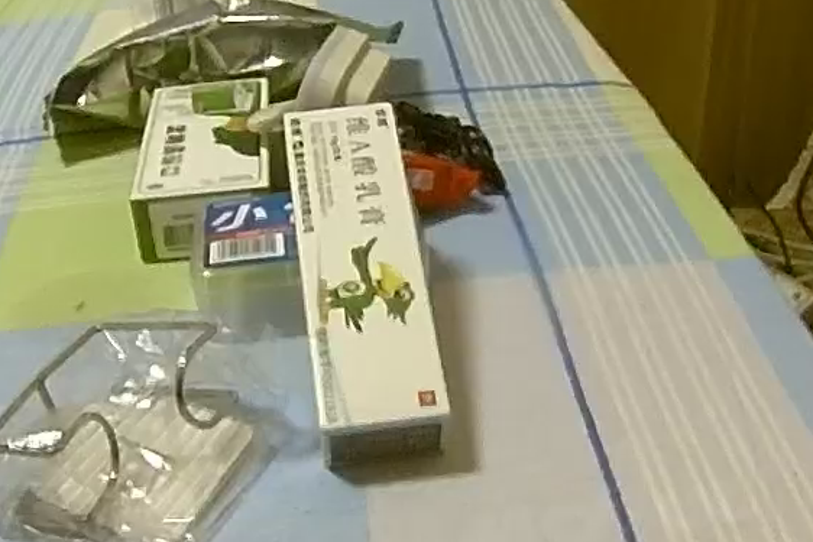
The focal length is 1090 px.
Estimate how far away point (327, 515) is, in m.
0.33
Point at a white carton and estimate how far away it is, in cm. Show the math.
Pixel: (376, 356)
Edge pixels: (302, 290), (424, 273)
Size in the image = sqrt((424 - 302)**2 + (290 - 273)**2) = 123 px
Real size ~ 4.0 cm
Depth = focal length * real size / size in the image = 1090 * 4.0 / 123 = 35.4 cm
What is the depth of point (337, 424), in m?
0.32
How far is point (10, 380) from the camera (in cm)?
38.3
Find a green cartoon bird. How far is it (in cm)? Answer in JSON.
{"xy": [384, 285], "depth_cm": 35.2}
